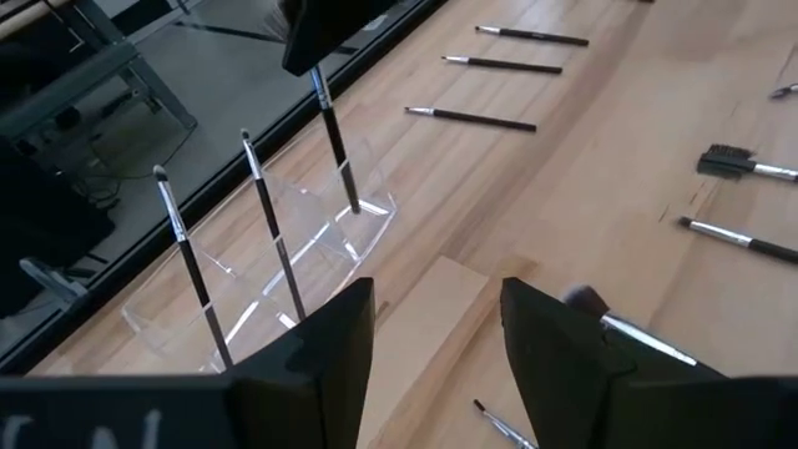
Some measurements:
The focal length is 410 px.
**Question:** Which lateral side of the fingertips, as seen in the photo, is the handle at (766, 248) on?
(A) left (B) right
**Answer:** B

**Question:** Assuming the camera doesn't move, which way should the brush at (725, 162) be pushed sideways so it sits in the horizontal centre of the image?
(A) left (B) right
**Answer:** A

**Question:** Advancing 60 millimeters: do the gripper fingertips stop short of the handle at (766, 248)?
(A) No (B) Yes
**Answer:** B

**Question:** To reach the brush at (725, 162), which vertical direction in the picture must the handle at (766, 248) travel?
(A) up (B) down
**Answer:** A

